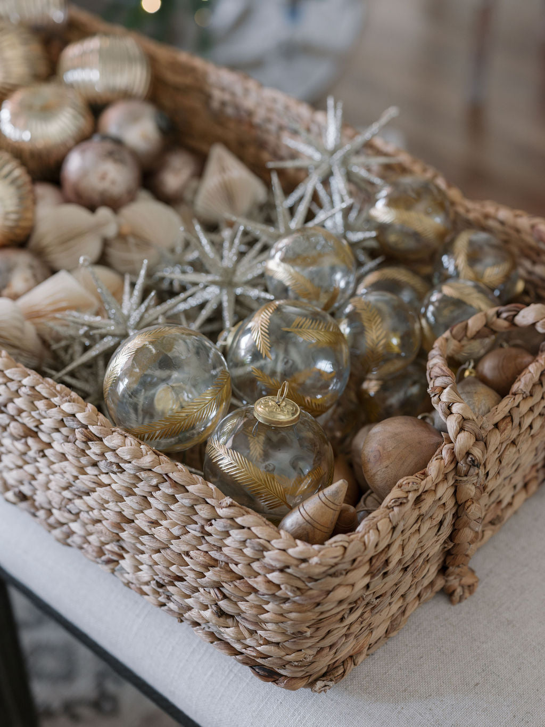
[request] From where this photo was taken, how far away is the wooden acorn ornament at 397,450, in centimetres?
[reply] 64.7 cm
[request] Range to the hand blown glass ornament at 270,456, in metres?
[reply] 0.626 m
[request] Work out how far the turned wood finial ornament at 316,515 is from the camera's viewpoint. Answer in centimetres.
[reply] 59.9 cm
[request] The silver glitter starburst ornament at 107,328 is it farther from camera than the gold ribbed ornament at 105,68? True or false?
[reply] False
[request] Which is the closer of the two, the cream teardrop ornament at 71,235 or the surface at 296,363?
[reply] The surface at 296,363
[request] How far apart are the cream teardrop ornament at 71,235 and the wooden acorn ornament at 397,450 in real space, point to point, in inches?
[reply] 14.2 in
